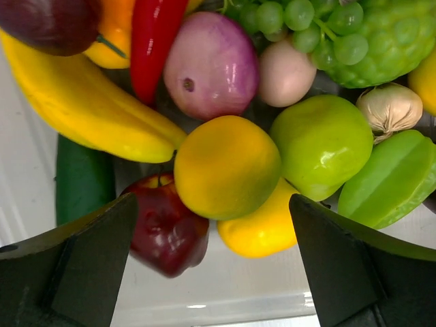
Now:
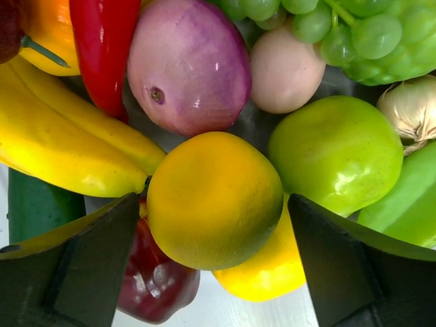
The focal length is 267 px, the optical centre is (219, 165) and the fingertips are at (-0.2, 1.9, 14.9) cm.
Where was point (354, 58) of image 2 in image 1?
[336, 65]
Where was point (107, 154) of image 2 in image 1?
[144, 129]
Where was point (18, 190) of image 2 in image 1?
[64, 157]
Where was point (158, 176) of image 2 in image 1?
[184, 147]
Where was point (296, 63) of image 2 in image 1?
[294, 66]
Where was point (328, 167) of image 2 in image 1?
[315, 144]
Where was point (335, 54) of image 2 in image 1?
[322, 61]
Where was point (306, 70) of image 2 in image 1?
[301, 73]
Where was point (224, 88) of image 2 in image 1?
[240, 81]
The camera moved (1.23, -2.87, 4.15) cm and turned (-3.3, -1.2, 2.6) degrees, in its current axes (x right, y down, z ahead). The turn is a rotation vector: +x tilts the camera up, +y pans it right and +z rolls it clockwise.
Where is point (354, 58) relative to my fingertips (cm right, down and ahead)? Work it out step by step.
In image 1: (336, 65)
Lens distortion: small
With the camera's turn undone = (336, 65) rotated by (3.3, 1.2, -2.6) degrees = (341, 40)
Shift in y = 40 - 58 = -18 px
Pixels from centre = 40 - 165 = -125 px
Depth = (focal length * move down - pixels from centre * move ahead) / shift = (267 * (-2.87) - (-125) * 4.15) / (-18) = (-766.29 - (-518.75)) / (-18) = -247.54 / (-18) = 13.8 cm
Right of the camera ≈ 7.2 cm
Down from the camera ≈ -5.6 cm
From the fingertips = (right, down, depth) - fingertips = (7.2, -5.6, 13.8) - (-0.2, 1.9, 14.9) = (7.4, -7.5, -1.1) cm
Between the fingers? no
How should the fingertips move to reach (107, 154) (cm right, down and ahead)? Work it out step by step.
In image 1: (144, 129)
Lens distortion: small
With the camera's turn undone = (144, 129) rotated by (3.3, 1.2, -2.6) degrees = (147, 117)
Shift in x = 147 - 107 = 40 px
Pixels from centre = 147 - 219 = -72 px
Depth = (focal length * move right - pixels from centre * move ahead) / shift = (267 * 1.23 - (-72) * 4.15) / 40 = (328.41 - (-298.8)) / 40 = 627.21 / 40 = 15.7 cm
Right of the camera = (x - centre x) * depth / focal length = (107 - 219) * 15.7 / 267 = -6.6 cm
Down from the camera = (y - centre y) * depth / focal length = (154 - 165) * 15.7 / 267 = -0.6 cm
From the fingertips = (right, down, depth) - fingertips = (-6.6, -0.6, 15.7) - (-0.2, 1.9, 14.9) = (-6.4, -2.5, 0.8) cm
Between the fingers? no
